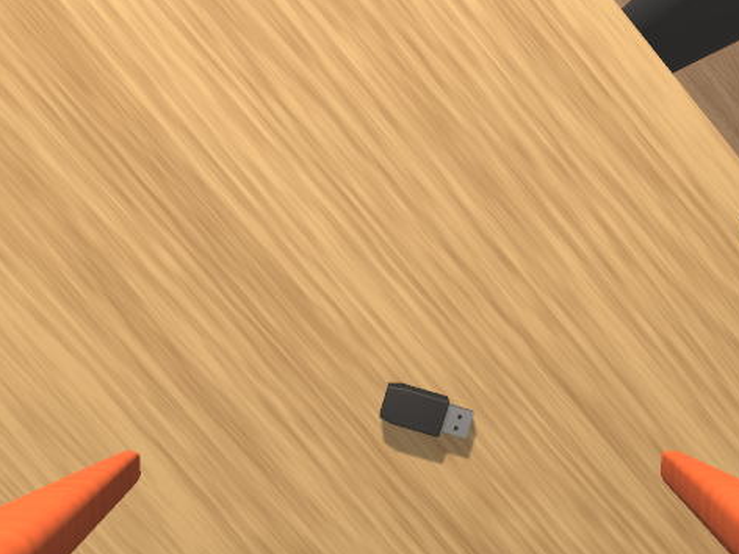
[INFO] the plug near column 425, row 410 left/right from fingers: 1.0 cm right.
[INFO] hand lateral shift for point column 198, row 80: 8.7 cm left.
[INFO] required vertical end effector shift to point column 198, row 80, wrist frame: 10.4 cm up.
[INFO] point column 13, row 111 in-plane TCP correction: 16.6 cm left, 9.0 cm up.
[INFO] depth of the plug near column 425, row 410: 28.5 cm.
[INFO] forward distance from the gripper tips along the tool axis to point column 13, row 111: 16.4 cm.
